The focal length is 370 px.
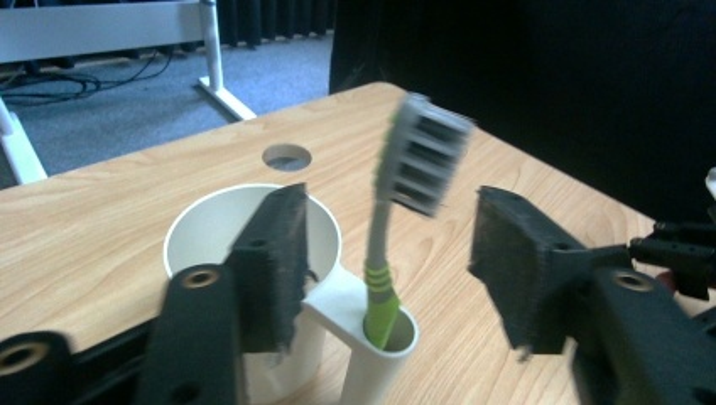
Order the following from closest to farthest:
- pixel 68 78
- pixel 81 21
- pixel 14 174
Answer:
pixel 14 174 → pixel 81 21 → pixel 68 78

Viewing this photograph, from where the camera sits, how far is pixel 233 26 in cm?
204.8

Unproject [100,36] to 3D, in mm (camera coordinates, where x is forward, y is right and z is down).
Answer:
(1292, -916, -593)

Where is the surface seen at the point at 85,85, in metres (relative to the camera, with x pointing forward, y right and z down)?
(1.583, -1.188, -0.513)

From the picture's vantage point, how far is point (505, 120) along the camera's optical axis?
121.8 cm

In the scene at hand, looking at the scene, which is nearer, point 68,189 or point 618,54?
point 68,189

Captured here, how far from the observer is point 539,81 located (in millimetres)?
1107

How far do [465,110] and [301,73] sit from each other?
41.26 inches

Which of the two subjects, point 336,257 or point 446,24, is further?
point 446,24

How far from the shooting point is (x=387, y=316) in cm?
12.8

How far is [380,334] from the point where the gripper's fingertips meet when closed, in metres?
0.046

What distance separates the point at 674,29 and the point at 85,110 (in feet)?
6.320

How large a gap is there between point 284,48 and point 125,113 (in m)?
1.075

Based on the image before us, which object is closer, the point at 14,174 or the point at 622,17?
the point at 622,17

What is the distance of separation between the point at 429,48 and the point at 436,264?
118.6 cm

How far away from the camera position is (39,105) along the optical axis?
1424 millimetres

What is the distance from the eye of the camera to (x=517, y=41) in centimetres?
110.6

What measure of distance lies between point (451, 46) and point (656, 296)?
4.360ft

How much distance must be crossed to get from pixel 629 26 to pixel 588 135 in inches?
11.46

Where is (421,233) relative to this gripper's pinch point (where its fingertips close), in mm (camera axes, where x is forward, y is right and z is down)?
(207, 46, 19)

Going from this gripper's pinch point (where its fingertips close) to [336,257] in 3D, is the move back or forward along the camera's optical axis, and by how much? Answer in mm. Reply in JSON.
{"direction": "forward", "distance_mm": 46}

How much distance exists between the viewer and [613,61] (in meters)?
0.964

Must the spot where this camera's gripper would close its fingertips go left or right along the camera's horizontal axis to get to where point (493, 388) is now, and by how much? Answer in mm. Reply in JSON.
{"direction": "right", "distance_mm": 75}

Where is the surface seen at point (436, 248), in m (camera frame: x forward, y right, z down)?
(0.309, 0.066, 0.039)

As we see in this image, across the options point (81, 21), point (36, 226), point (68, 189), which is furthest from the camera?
point (81, 21)

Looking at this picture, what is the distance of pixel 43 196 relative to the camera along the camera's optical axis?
0.288 m

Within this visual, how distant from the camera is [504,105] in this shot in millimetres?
1205
